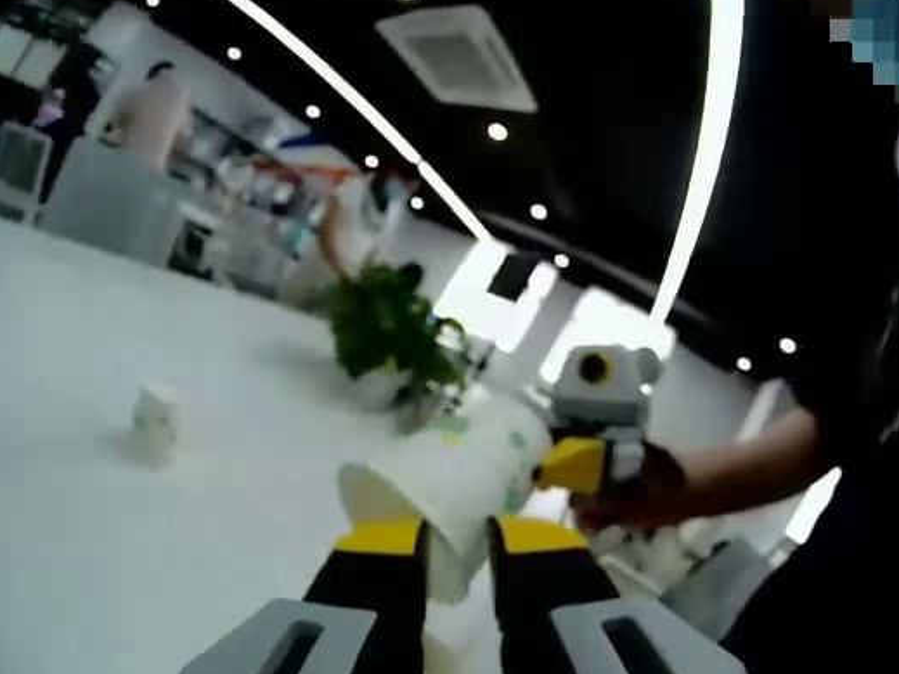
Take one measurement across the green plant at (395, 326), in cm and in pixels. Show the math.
Physical span ≈ 31.6 cm
Edges: (332, 321), (463, 333)
Span in the image = √((463 - 332)² + (333 - 321)²) = 132 px
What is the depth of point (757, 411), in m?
3.696
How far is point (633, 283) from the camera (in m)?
4.356
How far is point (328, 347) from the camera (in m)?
1.103
